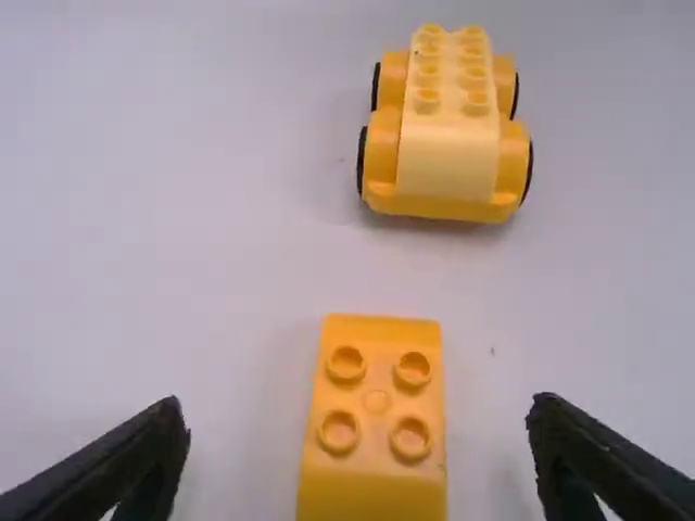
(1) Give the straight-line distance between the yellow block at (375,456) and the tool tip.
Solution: 0.9 centimeters.
